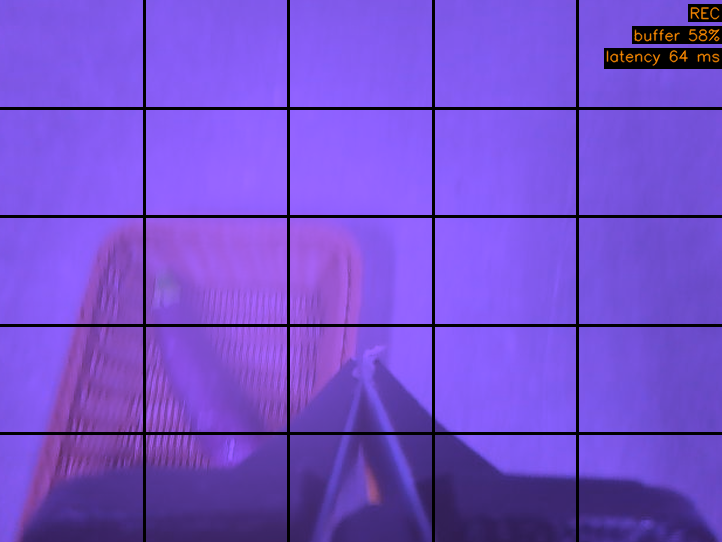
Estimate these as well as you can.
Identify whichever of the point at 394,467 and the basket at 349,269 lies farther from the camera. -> That would be the basket at 349,269.
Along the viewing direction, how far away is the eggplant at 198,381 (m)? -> It's roughly 0.356 m from the lens.
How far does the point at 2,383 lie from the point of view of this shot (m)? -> Roughly 0.421 m from the viewpoint.
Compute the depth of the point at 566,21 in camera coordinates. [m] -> 0.502 m.
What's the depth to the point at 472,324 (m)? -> I'd say 0.410 m.
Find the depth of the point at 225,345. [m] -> Depth: 0.406 m.
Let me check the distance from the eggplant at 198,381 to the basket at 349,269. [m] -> They're about 0.126 m apart.
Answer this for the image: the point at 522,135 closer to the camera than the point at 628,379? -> no
